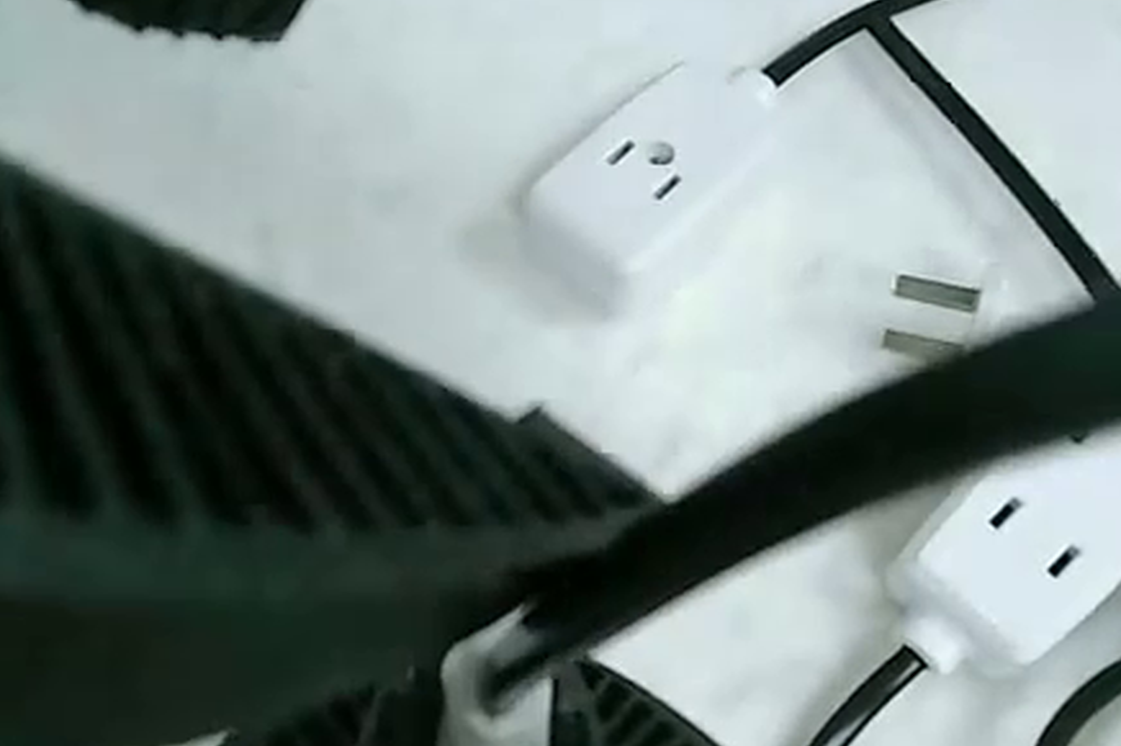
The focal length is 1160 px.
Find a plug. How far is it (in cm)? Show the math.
Location: (649, 191)
Edges: (560, 271), (772, 88)
Span in the image = √((772 - 560)² + (271 - 88)²) = 280 px
Real span ≈ 5.7 cm
Distance = focal length × real span / span in the image = 1160 × 5.7 / 280 = 23.6 cm
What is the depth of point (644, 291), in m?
0.23
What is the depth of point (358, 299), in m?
0.23
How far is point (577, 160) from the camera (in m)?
0.23
